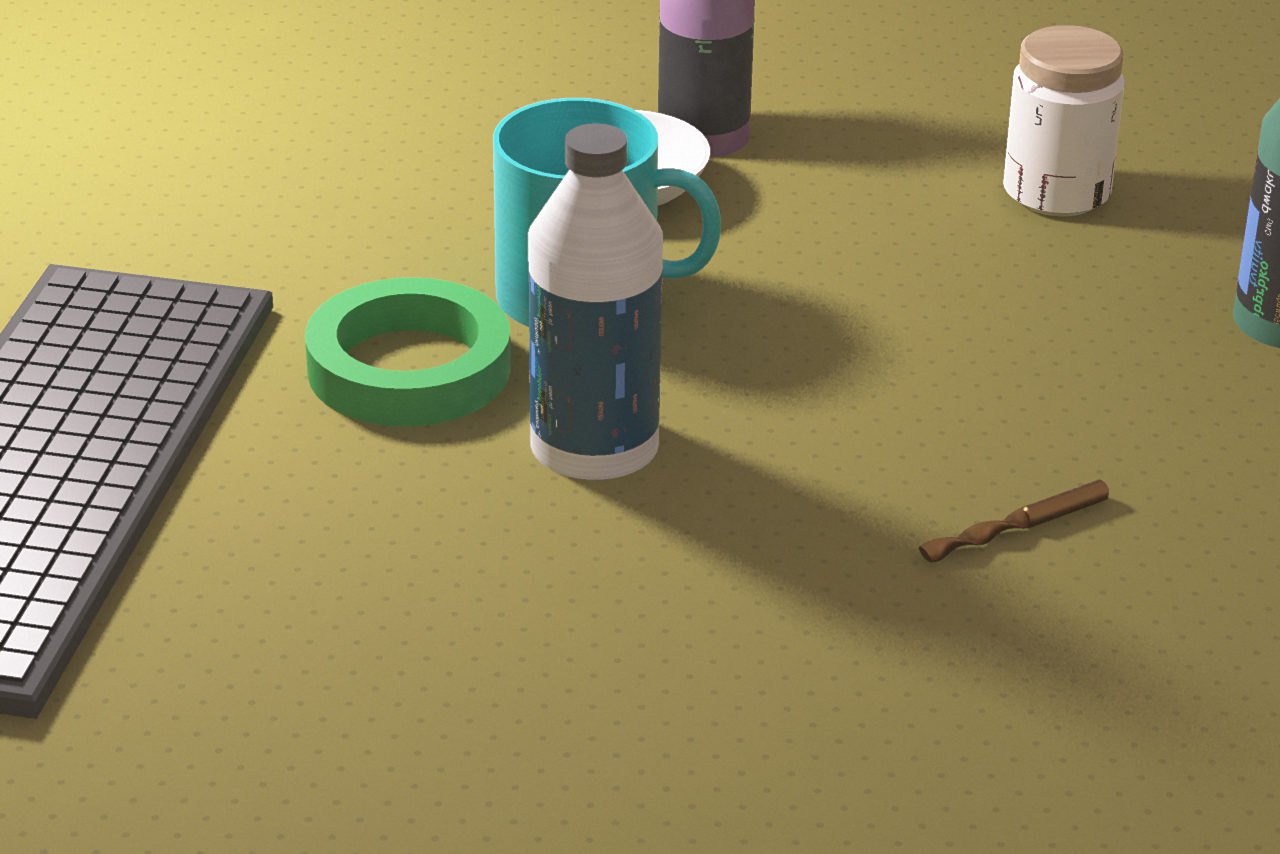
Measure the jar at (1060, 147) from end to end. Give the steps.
True span ≈ 11.0 cm
Opposite edges: (1052, 215), (1075, 26)
Span in the image = sqrt((1075 - 1052)^2 + (215 - 26)^2) = 190 px
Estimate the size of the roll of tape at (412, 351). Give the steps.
True span ≈ 10.7 cm
Opposite edges: (306, 358), (509, 345)
Span in the image = sqrt((509 - 306)^2 + (358 - 345)^2) = 203 px
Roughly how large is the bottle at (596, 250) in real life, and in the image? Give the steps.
True span ≈ 18.7 cm
Opposite edges: (596, 124), (596, 479)
Span in the image = 479 - 124 = 355 px
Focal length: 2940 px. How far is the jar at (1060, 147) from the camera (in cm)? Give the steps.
Distance = focal length * true span / span in the image = 2940 * 11.0 / 190 = 170.2 cm
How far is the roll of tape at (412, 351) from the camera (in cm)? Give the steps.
Distance = focal length * true span / span in the image = 2940 * 10.7 / 203 = 155.0 cm
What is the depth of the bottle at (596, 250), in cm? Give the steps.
Distance = focal length * true span / span in the image = 2940 * 18.7 / 355 = 154.9 cm
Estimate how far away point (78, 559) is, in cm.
141.5
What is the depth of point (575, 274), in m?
1.435
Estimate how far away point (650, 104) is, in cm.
183.2
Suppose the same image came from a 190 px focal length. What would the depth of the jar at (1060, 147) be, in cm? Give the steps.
Distance = focal length * true span / span in the image = 190 * 11.0 / 190 = 11.0 cm
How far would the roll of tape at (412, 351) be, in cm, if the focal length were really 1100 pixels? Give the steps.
Distance = focal length * true span / span in the image = 1100 * 10.7 / 203 = 58.0 cm
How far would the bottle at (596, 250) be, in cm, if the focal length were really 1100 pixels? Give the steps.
Distance = focal length * true span / span in the image = 1100 * 18.7 / 355 = 57.9 cm
